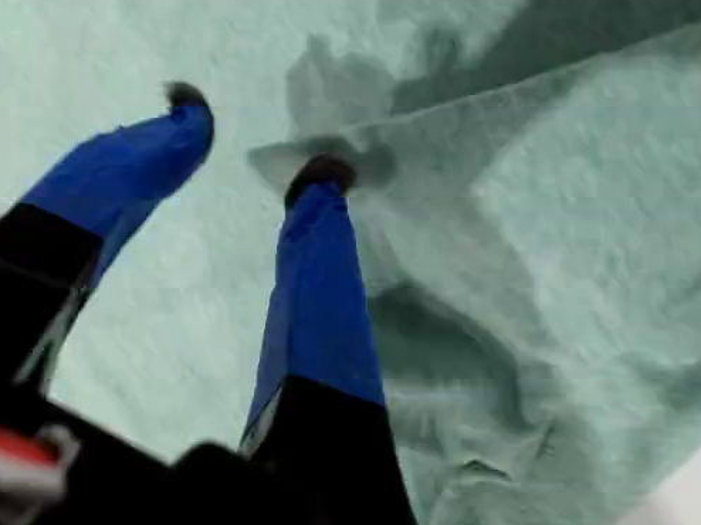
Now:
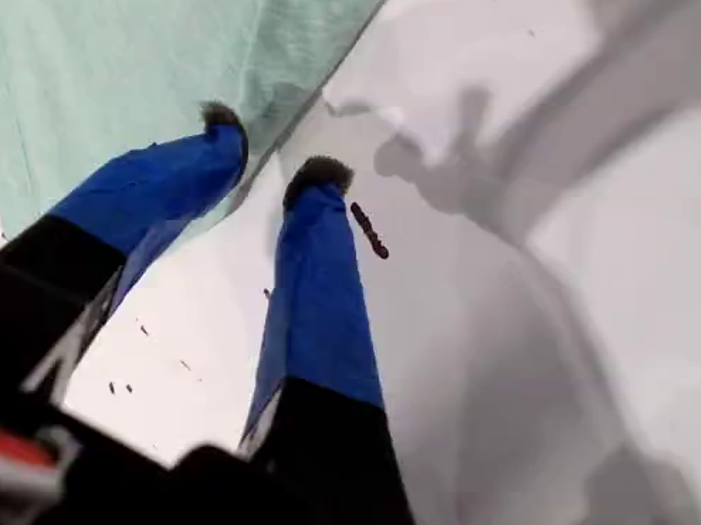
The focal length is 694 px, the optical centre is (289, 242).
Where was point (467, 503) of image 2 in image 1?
out of view
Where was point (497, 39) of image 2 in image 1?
out of view
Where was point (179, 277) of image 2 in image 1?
out of view
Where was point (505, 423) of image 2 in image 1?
out of view
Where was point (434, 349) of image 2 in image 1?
out of view
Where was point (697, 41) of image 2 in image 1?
out of view
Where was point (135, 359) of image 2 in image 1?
out of view
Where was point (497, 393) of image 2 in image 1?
out of view
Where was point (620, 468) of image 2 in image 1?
out of view
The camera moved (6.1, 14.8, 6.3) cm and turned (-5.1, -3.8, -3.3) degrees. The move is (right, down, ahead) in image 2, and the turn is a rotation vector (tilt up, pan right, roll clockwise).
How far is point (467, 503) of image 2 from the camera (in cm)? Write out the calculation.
In image 1: out of view, so can't triangulate
Depth ≈ 16.8 cm
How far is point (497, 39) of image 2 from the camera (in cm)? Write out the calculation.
In image 1: out of view, so can't triangulate
Depth ≈ 14.5 cm
